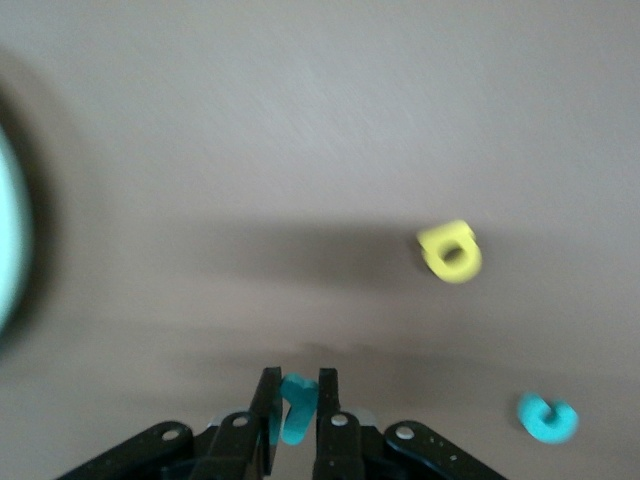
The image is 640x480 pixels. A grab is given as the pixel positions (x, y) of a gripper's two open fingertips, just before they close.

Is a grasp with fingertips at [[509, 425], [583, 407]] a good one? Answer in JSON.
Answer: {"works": true}

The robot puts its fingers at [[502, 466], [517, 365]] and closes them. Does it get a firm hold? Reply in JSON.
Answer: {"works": false, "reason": "slips"}

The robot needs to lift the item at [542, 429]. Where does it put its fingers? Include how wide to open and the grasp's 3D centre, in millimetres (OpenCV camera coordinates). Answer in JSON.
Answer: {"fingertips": [[508, 439], [585, 390]], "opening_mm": 47, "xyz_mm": [117, 89, 201]}

